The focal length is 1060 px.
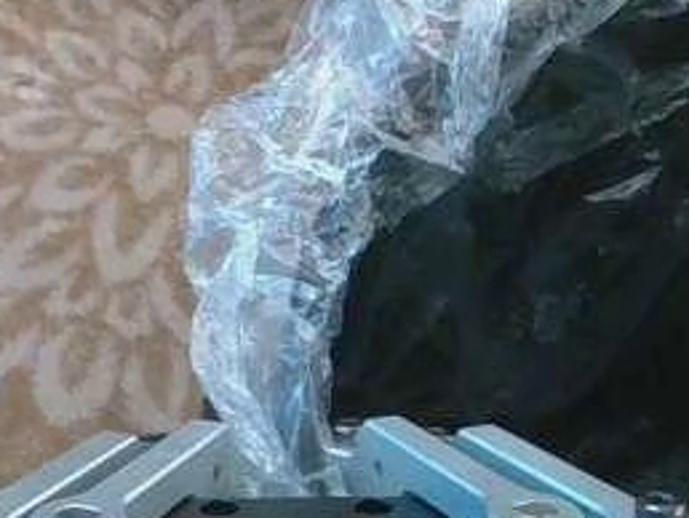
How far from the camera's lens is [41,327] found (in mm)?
550

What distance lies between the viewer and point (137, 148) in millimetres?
646

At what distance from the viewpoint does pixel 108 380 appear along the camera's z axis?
1.782ft

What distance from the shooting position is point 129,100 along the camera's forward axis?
0.671 meters

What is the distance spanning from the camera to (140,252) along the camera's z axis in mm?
599
